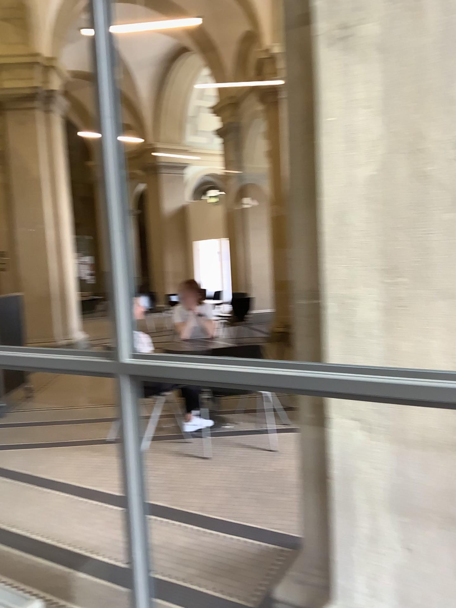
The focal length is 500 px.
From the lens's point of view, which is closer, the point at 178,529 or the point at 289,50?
the point at 289,50

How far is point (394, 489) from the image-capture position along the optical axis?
1.57 metres

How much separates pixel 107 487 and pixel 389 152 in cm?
281

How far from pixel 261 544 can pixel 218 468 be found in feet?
3.43

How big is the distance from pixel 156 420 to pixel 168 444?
0.53 metres

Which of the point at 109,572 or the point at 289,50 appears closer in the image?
the point at 289,50

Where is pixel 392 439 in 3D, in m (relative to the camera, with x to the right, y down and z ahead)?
(0.51, 0.43, 1.56)

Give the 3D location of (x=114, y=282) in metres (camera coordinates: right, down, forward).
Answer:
(-0.34, -0.06, 1.49)

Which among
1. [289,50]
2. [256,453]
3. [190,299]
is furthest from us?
[190,299]

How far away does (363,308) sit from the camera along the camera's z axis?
5.14 feet

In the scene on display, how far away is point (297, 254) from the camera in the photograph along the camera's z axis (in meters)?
1.86

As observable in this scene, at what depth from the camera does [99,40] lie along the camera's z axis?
1.43 m

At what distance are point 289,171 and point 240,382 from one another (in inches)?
34.0

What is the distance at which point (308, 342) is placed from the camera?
6.07ft

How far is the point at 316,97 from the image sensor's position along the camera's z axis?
5.62 feet

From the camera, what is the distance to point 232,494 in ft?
10.2

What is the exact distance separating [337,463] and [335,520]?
0.20 meters

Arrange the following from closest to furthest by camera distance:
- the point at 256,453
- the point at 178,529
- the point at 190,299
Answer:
the point at 178,529
the point at 256,453
the point at 190,299

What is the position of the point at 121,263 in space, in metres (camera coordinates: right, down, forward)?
(-0.31, -0.11, 1.47)

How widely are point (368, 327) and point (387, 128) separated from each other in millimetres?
597

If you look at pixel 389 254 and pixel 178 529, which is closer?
pixel 389 254

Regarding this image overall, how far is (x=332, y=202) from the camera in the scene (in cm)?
158

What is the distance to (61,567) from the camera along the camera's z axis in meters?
2.46
